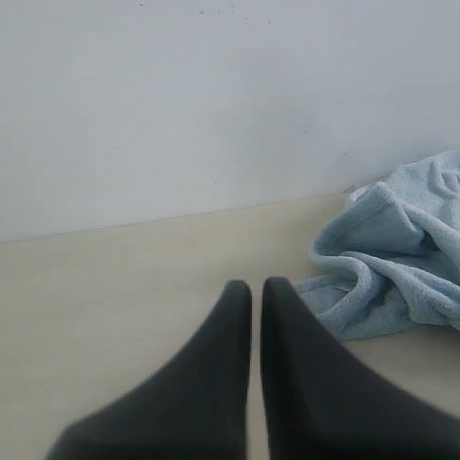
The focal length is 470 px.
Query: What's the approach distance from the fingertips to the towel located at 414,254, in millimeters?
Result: 377
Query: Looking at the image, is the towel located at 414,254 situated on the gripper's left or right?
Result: right
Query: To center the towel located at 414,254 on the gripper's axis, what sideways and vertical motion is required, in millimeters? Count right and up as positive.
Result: [176, -162]
